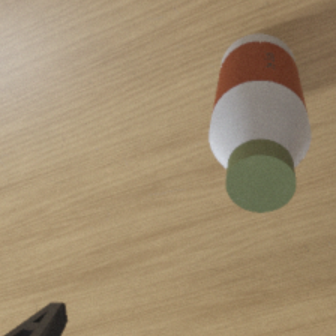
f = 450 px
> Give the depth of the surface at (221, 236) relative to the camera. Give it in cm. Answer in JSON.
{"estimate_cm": 38.0}
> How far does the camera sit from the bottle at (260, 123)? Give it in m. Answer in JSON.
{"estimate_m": 0.196}
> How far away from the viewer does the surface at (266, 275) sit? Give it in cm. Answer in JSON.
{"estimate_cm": 39.8}
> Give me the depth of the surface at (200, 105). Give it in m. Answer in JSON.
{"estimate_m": 0.314}
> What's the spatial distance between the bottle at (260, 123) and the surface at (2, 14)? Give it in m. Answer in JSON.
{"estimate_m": 0.199}
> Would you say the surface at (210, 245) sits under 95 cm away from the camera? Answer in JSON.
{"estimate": true}
